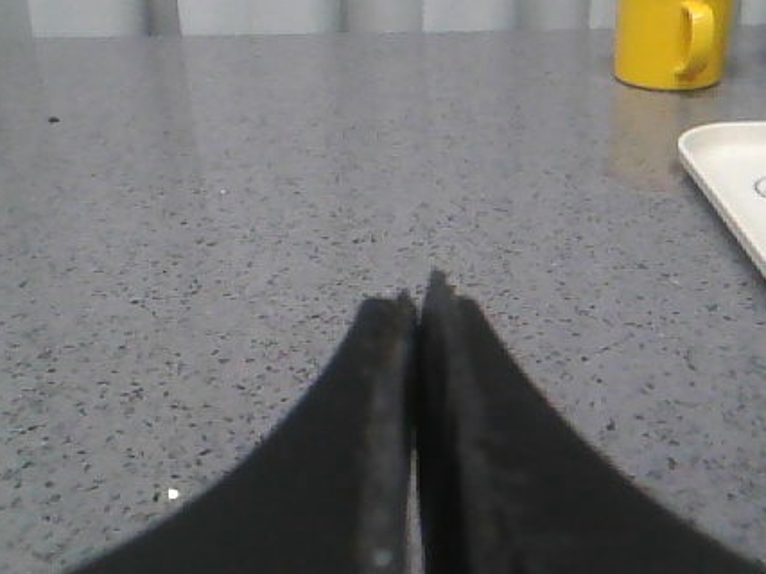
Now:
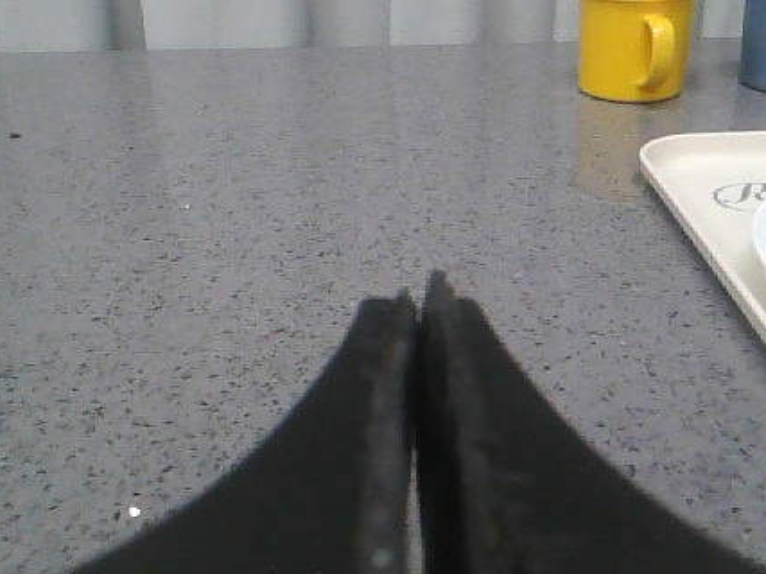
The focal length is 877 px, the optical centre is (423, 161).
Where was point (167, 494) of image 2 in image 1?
[205, 477]
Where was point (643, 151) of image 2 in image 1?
[681, 140]
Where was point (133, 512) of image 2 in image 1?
[172, 494]
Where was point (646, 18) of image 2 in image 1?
[685, 4]
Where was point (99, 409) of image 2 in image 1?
[138, 391]
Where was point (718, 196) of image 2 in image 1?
[759, 187]
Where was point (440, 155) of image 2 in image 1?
[474, 142]
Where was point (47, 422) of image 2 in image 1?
[87, 403]
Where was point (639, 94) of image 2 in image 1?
[677, 81]
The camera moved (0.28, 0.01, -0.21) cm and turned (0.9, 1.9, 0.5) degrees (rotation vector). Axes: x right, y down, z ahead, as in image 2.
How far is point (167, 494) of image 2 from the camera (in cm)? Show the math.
Same point in image 1: (205, 477)
Lens distortion: small
Without the rotation = (205, 477) rotated by (-0.9, -1.9, -0.5) degrees = (175, 498)
Disparity in x = 175 - 167 = 8 px, too small to triangulate
Depth by eye: about 23.3 cm
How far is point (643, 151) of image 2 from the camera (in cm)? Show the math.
Same point in image 1: (681, 140)
Lens distortion: small
Without the rotation = (681, 140) rotated by (-0.9, -1.9, -0.5) degrees = (649, 152)
Disparity in x = 649 - 643 = 6 px, too small to triangulate
Depth by eye: about 43.2 cm
